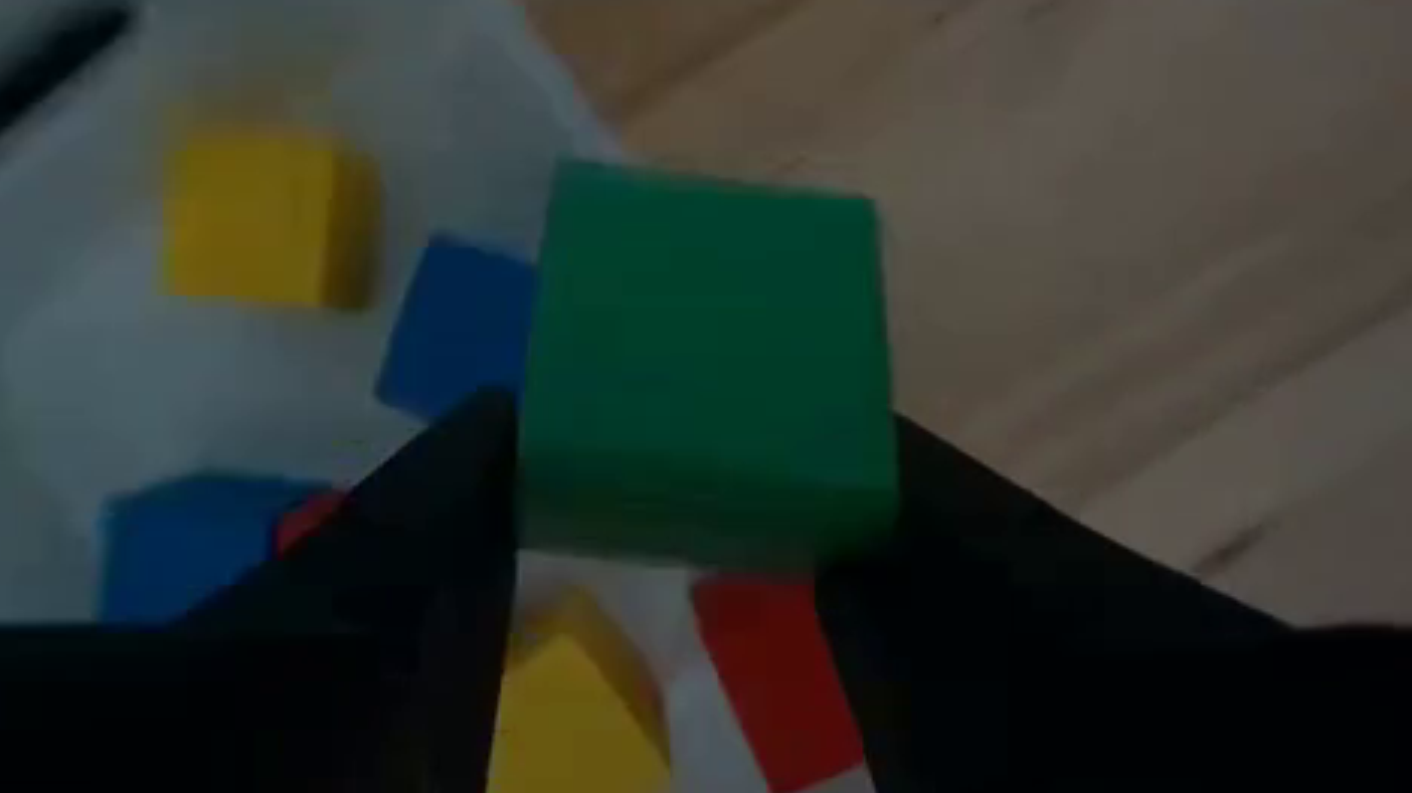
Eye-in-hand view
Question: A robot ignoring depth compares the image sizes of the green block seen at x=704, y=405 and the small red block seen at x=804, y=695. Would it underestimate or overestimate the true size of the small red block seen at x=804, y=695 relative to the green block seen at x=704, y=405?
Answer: underestimate

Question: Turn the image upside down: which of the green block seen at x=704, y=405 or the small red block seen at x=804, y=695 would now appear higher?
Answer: the small red block

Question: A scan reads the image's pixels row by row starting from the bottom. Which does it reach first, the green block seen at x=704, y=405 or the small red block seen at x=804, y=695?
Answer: the small red block

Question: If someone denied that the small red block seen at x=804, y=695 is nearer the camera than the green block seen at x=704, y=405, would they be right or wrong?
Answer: right

